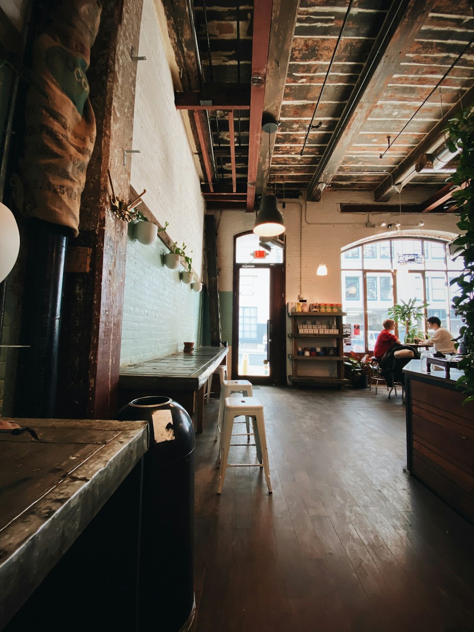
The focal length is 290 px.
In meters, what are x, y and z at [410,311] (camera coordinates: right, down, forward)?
(4.37, -0.11, 7.25)

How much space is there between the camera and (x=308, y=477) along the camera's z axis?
2.32 m

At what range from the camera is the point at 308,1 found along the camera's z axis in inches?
118

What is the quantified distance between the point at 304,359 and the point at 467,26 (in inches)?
213

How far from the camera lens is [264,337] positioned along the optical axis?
22.4 ft

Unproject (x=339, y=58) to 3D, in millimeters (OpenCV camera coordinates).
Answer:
(1281, -3214, 3588)

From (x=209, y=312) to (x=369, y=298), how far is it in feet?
14.8

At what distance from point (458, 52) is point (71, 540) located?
562 cm

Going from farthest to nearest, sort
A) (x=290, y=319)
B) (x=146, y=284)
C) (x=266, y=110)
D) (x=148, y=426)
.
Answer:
(x=290, y=319), (x=266, y=110), (x=146, y=284), (x=148, y=426)

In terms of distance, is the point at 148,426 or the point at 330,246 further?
the point at 330,246

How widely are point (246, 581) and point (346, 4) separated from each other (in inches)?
194

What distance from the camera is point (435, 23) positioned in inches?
126

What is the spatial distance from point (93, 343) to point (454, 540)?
229 cm

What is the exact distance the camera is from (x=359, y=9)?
3.04 meters

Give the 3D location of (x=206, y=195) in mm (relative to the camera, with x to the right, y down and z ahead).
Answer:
(-661, -2645, 6312)

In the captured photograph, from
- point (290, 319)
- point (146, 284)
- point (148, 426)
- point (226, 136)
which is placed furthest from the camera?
point (290, 319)

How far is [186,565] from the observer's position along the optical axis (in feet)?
3.66

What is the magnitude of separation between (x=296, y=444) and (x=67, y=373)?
7.87ft

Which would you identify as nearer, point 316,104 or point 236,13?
point 236,13

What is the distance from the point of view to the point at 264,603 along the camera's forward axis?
4.02ft

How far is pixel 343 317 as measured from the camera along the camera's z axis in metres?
7.41

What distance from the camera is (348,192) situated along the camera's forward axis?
7.07m

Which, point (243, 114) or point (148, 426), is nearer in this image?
point (148, 426)
